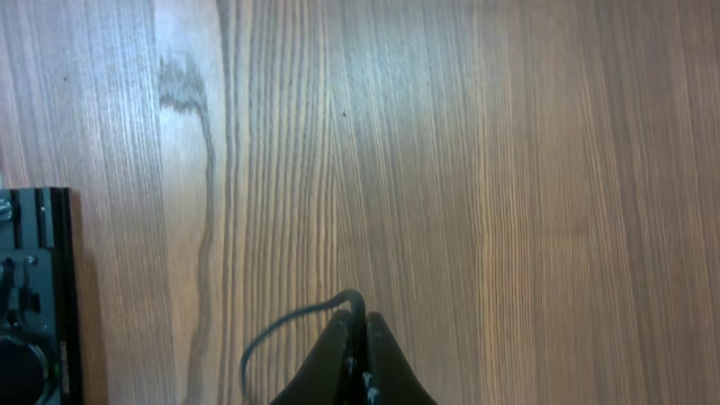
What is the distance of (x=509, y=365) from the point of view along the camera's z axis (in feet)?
1.05

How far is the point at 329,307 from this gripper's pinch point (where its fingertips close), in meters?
0.23

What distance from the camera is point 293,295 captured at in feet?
1.05

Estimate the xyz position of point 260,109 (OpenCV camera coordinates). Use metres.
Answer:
(-0.088, -0.082, 0.319)

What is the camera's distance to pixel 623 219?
0.32 m

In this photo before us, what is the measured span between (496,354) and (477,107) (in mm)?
218

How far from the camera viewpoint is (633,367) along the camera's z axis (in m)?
0.32

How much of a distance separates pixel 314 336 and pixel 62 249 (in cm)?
23.0

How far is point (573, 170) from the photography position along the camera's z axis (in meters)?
0.32

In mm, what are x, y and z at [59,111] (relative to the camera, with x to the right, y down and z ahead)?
(-267, -81, 320)

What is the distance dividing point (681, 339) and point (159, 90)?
51.1cm

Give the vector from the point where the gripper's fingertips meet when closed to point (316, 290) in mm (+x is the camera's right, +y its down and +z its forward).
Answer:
(-38, 43, 224)

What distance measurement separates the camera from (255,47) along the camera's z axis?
1.046 feet

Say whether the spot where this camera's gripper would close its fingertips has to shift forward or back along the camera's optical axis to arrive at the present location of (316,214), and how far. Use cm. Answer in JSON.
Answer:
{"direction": "forward", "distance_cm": 22.4}

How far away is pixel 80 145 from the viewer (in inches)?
12.58

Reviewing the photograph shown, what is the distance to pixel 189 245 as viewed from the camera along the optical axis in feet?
1.05

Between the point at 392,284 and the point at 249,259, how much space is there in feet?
0.42

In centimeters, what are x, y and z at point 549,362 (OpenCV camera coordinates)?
(16.7, 14.1, 32.0)

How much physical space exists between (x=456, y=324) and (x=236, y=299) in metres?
0.19

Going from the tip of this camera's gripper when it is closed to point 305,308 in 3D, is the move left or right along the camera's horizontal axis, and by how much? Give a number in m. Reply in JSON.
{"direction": "left", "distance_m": 0.047}

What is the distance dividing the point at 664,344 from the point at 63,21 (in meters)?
0.60

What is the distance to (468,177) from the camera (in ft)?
1.05
